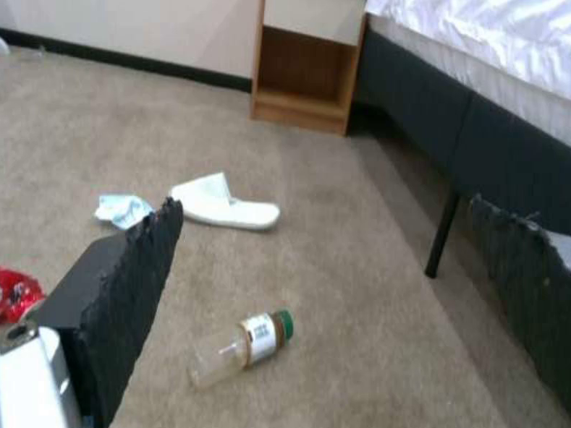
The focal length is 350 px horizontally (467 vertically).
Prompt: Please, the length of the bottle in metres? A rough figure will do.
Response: The maximum extent of the bottle is roughly 0.18 m.

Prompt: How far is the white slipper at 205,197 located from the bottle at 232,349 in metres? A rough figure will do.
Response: A string stretched from the white slipper at 205,197 to the bottle at 232,349 would measure 0.39 m.

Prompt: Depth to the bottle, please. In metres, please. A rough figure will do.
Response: The image puts the bottle at a depth of 0.53 m.

